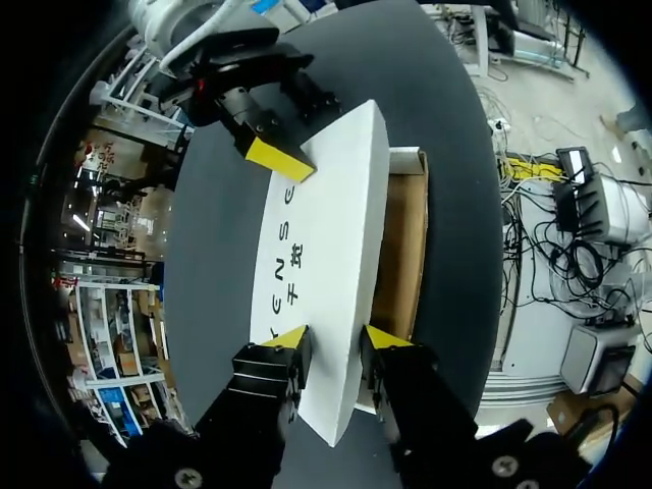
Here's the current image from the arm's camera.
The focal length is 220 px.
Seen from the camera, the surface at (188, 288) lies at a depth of 38 cm.
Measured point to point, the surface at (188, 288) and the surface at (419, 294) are 44 cm apart.
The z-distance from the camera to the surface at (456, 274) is 15 cm.
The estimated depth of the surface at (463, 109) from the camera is 15 cm.
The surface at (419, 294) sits 17 cm from the camera.
